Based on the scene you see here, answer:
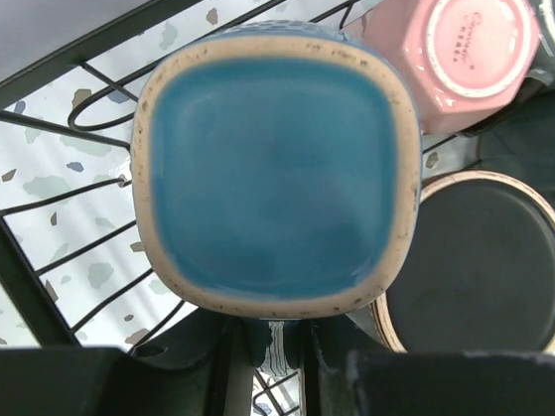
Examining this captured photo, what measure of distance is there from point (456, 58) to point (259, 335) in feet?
0.443

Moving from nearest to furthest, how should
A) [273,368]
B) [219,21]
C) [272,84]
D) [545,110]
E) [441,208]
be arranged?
[272,84] < [273,368] < [441,208] < [545,110] < [219,21]

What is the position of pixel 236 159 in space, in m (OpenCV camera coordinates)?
(-0.008, -0.010, 0.077)

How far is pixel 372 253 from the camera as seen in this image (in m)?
0.076

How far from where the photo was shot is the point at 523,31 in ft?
0.518

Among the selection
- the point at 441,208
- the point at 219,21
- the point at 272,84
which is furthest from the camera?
the point at 219,21

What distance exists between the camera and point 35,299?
0.152 metres

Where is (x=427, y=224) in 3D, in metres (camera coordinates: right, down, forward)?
(0.065, 0.007, 0.165)

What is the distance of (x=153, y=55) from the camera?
281mm

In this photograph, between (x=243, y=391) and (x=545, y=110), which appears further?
(x=545, y=110)

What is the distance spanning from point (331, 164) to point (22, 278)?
136 mm

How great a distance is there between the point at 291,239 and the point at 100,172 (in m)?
0.252

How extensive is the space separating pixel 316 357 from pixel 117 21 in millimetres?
128

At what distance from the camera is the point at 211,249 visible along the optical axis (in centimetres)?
8.0

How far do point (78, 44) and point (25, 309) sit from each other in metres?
0.098

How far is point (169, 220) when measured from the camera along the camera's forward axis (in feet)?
0.259

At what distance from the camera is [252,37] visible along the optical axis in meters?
0.070

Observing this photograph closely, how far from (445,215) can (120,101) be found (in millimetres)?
234

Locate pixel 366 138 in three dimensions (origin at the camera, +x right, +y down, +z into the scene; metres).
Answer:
(0.017, -0.013, 0.073)

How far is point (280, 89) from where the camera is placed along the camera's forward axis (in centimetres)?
7.3

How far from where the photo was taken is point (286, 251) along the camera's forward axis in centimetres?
7.9

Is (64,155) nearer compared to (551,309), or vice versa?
(551,309)
